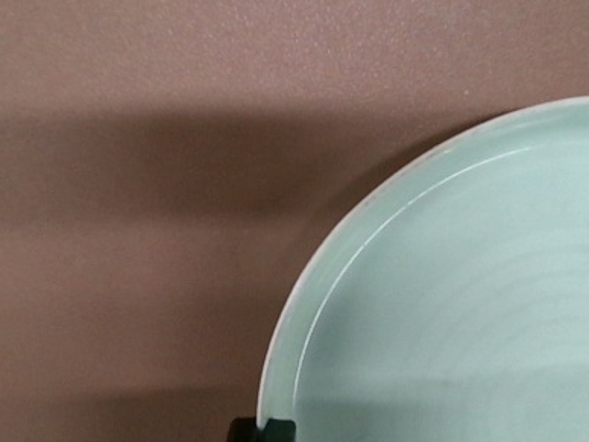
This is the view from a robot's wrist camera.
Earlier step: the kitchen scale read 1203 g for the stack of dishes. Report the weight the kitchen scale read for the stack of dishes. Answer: 1203 g
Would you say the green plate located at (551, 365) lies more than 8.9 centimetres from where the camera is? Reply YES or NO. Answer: YES
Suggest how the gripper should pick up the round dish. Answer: Grip it gently by the rim.
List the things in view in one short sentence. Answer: A pale green plate on a brown surface, with a small black gripper tip at the bottom edge.
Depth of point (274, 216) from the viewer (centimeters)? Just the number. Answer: 16.4
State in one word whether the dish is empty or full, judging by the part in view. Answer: Empty
